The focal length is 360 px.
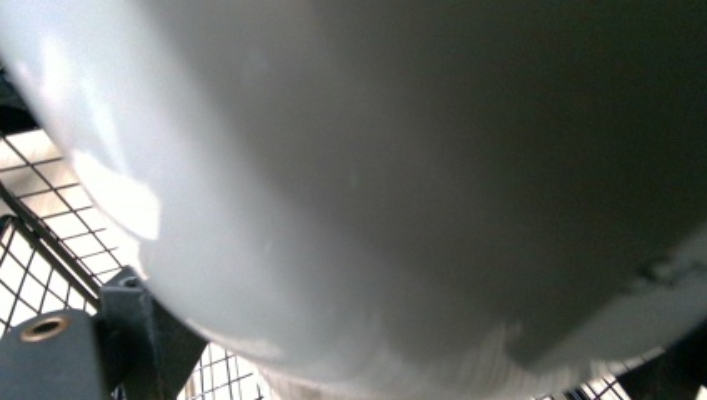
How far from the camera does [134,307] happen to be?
0.065 m

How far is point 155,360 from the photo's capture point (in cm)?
6.8

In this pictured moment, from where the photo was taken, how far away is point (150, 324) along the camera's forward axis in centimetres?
6.6
